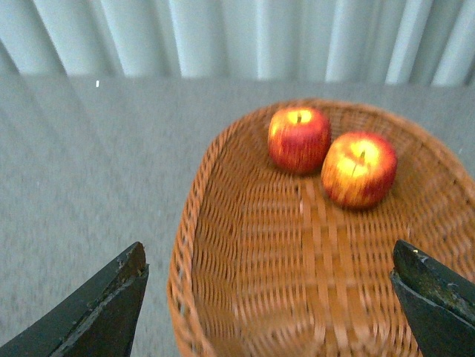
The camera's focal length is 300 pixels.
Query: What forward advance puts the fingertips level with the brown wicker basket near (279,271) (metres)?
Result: 0.109 metres
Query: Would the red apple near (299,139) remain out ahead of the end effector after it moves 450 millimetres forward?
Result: no
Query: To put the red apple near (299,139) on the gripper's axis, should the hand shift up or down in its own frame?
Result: down
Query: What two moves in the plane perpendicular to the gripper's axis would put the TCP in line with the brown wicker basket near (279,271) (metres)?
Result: right 0.028 metres, then down 0.128 metres
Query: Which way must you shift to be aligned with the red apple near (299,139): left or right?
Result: right
